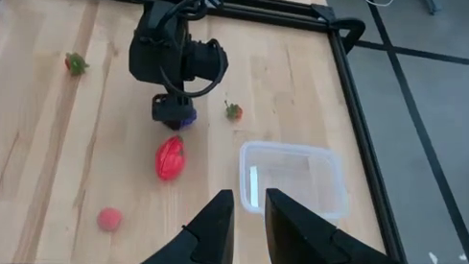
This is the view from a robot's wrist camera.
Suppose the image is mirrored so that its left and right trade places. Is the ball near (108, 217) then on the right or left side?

Right

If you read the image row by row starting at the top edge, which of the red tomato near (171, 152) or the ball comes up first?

The red tomato

